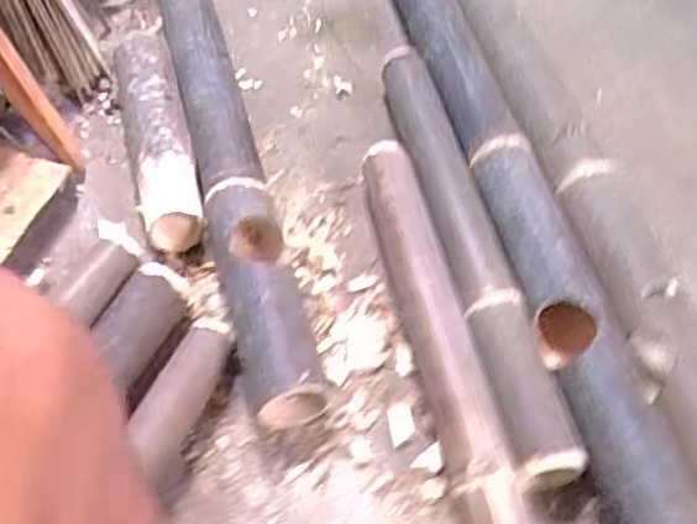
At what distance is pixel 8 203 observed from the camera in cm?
77.7

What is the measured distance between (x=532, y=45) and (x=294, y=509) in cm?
70.1

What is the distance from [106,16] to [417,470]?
84.1 cm

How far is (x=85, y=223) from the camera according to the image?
2.788ft

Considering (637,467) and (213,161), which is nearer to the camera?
(637,467)

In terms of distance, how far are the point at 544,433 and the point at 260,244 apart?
0.35 meters

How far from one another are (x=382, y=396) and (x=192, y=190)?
30.3 cm

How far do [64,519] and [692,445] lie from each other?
52.4 centimetres

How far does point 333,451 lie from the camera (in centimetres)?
68.8

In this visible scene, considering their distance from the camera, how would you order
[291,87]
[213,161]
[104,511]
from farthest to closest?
[291,87], [213,161], [104,511]

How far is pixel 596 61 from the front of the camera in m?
1.05

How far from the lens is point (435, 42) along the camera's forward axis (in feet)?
3.09

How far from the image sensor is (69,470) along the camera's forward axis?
0.951 feet

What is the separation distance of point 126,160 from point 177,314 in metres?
0.25

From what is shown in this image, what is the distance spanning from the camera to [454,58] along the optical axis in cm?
93.7

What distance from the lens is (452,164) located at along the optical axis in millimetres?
854

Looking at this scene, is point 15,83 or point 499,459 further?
point 15,83

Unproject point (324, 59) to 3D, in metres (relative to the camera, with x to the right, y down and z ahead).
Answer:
(-0.034, -0.285, 1.022)

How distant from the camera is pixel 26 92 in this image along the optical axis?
828mm

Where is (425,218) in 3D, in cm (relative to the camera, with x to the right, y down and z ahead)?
(8.3, -4.7, 77.9)

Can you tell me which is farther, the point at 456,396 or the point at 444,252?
the point at 444,252

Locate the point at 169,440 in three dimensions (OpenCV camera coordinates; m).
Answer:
(-0.166, 0.166, 0.675)

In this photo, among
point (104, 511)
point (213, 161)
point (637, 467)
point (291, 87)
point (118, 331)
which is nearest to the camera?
point (104, 511)
